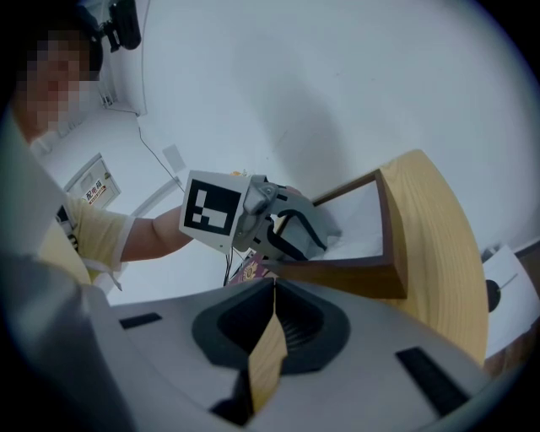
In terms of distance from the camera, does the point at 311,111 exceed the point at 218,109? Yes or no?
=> no
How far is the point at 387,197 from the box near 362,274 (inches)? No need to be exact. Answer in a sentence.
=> The straight-line distance between the point at 387,197 and the box near 362,274 is 3 inches.
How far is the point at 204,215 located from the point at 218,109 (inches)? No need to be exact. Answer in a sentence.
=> The direct distance between the point at 204,215 and the point at 218,109 works out to 19 inches.
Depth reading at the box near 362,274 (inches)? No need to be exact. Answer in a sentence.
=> The box near 362,274 appears at a camera distance of 3 inches.
